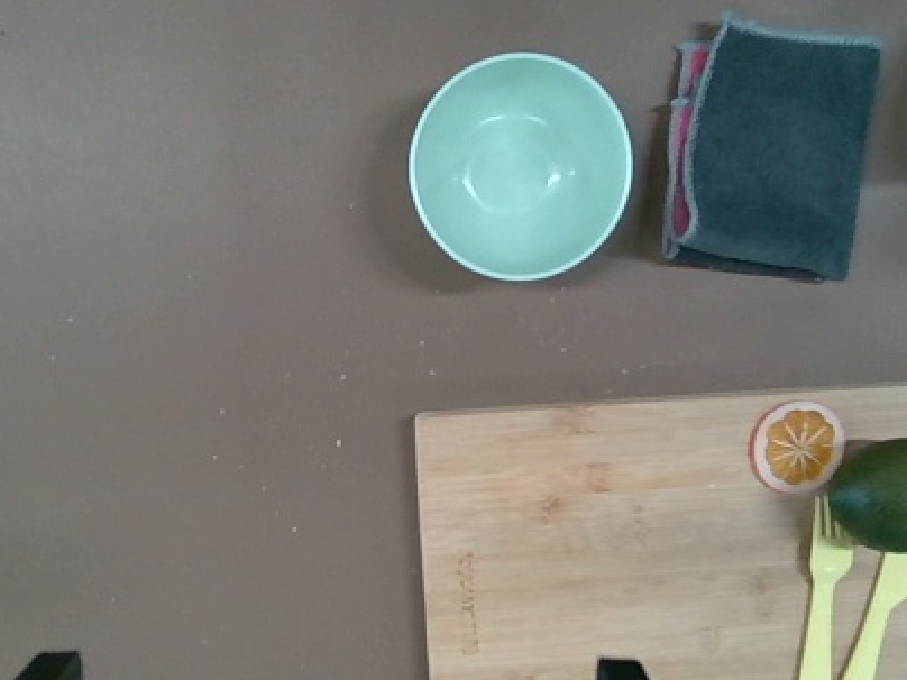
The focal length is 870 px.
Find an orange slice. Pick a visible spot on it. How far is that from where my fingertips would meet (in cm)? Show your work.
Where the fingertips would meet: at (348, 679), depth ~ 16.4 cm
Orange slice: at (795, 447), depth ~ 53.0 cm
Forward = object depth - fingertip depth = 53.0 - 16.4 = 36.6 cm
Right of the fingertips ~ 25.0 cm
Down from the fingertips ~ -0.8 cm
Total distance = sqrt(forward**2 + right**2 + down**2) = sqrt(36.6**2 + 25.0**2 + (-0.8)**2) = 44.3 cm
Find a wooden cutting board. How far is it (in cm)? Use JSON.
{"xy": [611, 528], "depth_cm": 53.9}
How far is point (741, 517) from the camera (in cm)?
53.9
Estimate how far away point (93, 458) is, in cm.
54.1
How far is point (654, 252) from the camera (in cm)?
52.7
